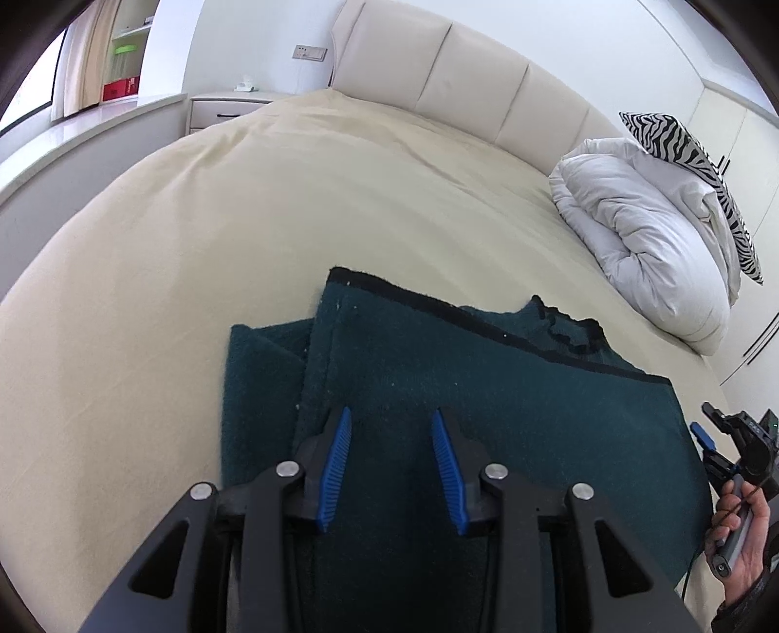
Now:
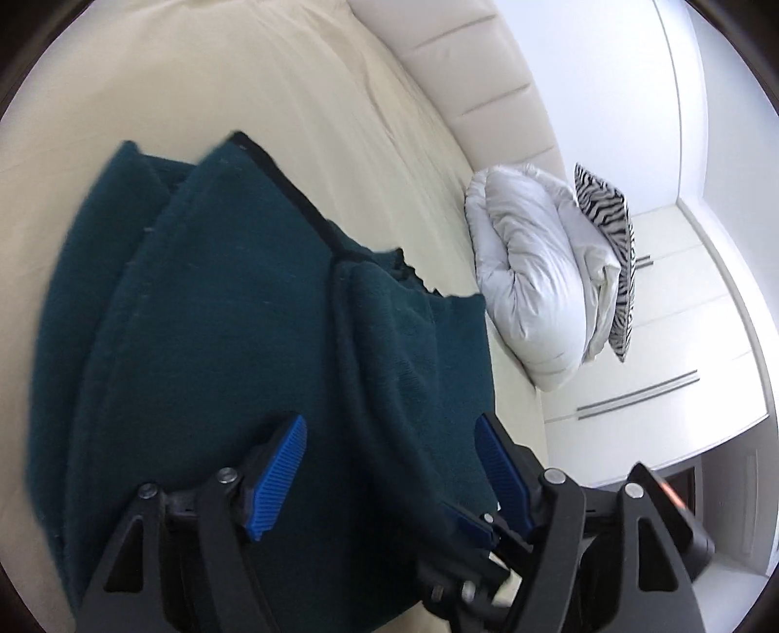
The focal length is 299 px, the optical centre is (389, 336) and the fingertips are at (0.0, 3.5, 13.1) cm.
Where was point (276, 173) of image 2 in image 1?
[393, 290]
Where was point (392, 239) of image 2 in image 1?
[524, 289]
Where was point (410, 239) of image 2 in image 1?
[537, 279]
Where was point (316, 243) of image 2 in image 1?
[462, 338]
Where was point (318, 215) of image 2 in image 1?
[451, 309]
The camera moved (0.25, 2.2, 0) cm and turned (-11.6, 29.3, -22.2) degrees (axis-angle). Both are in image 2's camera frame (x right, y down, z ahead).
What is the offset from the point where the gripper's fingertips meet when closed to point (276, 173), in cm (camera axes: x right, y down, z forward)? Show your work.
Same point in image 1: (393, 290)
Lens distortion: too large to triangulate
Depth by eye ≈ 14.2 cm
Right of the camera ≈ -6.4 cm
Down from the camera ≈ -9.2 cm
Offset = (right, down, depth) − fingertips = (-6.4, -9.2, 14.2) − (0.0, 3.5, 13.1) = (-6.4, -12.7, 1.1) cm
Between the fingers? no
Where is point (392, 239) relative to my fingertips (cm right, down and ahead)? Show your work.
Same point in image 1: (524, 289)
Lens distortion: too large to triangulate
Depth by eye ≈ 29.5 cm
Right of the camera ≈ 0.3 cm
Down from the camera ≈ -9.9 cm
Offset = (right, down, depth) − fingertips = (0.3, -9.9, 29.5) − (0.0, 3.5, 13.1) = (0.3, -13.4, 16.4) cm
Between the fingers? no
